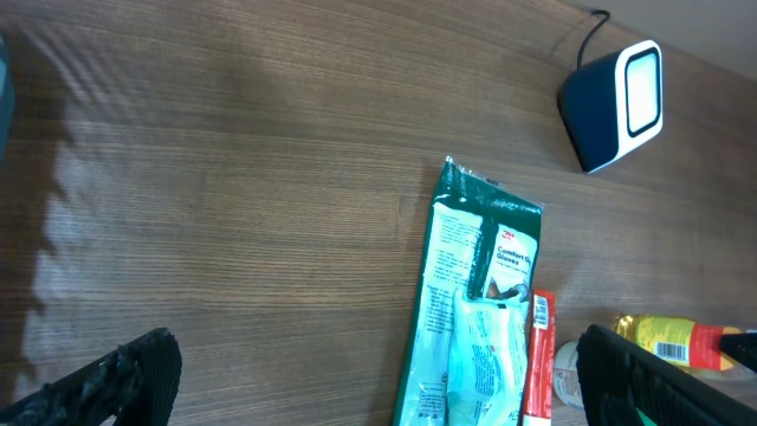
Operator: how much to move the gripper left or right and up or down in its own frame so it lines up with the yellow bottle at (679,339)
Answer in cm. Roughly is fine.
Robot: 31 centimetres right, 21 centimetres down
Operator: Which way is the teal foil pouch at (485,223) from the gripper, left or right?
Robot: right
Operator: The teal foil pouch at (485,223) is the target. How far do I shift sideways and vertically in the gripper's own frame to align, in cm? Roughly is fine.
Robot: 10 centimetres right, 10 centimetres down
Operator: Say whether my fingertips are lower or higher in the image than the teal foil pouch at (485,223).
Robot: lower
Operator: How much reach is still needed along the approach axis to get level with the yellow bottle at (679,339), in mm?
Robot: 222 millimetres
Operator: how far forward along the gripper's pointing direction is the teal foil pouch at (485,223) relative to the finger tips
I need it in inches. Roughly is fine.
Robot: 10 inches
